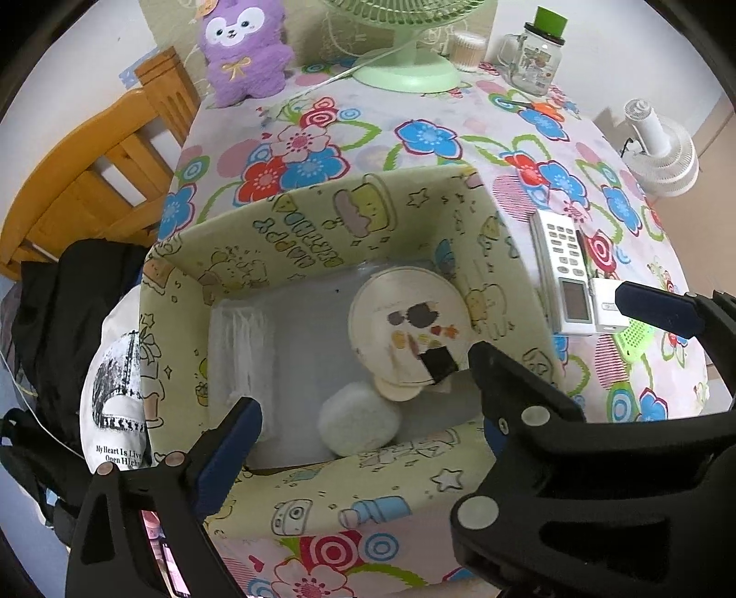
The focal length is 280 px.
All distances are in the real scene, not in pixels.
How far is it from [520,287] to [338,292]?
5.23 inches

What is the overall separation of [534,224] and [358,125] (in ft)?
0.750

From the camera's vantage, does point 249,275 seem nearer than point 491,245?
No

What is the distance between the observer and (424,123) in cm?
27.9

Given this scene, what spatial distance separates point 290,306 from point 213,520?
158 millimetres

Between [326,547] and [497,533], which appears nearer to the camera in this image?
[497,533]

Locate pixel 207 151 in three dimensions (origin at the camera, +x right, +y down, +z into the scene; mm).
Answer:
(-217, -226, 278)

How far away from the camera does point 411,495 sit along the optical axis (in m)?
0.095

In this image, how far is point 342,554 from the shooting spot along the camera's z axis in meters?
0.165

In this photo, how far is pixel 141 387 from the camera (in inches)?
4.07

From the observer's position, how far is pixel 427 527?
0.561 ft

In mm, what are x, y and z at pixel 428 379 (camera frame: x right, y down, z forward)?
(33, 33, 157)

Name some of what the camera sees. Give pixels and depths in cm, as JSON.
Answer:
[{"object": "round tin", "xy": [410, 322], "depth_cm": 16.5}, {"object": "white puff", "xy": [359, 425], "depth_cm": 16.4}, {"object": "fabric box", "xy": [322, 221], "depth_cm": 15.1}]

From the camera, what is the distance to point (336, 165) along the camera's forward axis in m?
0.259

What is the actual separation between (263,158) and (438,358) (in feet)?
0.927

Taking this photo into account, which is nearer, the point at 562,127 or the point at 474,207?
the point at 474,207

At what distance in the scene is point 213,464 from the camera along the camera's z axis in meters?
0.069

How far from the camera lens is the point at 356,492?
0.345 feet
